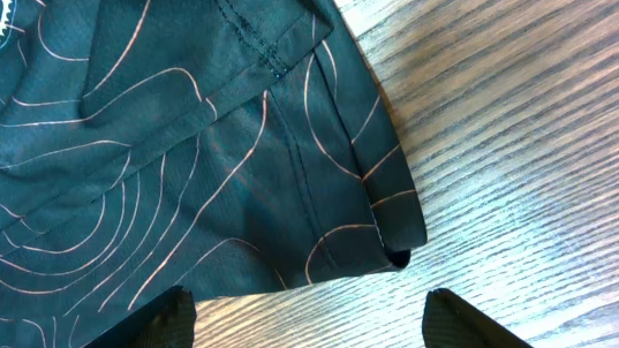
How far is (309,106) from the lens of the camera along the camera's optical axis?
0.12 m

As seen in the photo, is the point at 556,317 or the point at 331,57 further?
the point at 556,317

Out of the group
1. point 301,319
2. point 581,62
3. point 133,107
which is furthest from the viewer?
point 301,319

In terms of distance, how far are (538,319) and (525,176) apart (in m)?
0.06

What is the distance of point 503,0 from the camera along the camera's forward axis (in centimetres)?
10.6

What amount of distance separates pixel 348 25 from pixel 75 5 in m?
0.09

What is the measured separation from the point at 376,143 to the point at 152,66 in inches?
3.07

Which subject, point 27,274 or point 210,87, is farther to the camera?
point 27,274

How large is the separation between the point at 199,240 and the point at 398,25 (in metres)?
0.11

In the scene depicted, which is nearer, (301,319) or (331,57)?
(331,57)

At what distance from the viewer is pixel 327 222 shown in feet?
0.45

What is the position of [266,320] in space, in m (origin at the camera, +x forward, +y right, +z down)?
(0.166, -0.019, 0.065)

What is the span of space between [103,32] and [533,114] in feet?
0.46

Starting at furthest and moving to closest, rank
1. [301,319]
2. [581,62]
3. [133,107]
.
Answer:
[301,319] → [133,107] → [581,62]

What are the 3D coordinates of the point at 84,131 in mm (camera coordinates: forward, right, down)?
(134, -82, -15)

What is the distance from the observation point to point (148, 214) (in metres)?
0.15

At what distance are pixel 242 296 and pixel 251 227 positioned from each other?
0.125 ft

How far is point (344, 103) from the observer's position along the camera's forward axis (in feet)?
0.40

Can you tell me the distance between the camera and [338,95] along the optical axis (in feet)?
0.40

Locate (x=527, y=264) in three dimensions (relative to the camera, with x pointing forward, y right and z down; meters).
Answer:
(0.135, 0.079, 0.033)

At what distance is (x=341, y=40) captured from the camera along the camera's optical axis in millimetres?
115

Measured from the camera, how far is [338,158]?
0.13 meters

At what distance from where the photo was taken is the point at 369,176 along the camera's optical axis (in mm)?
129
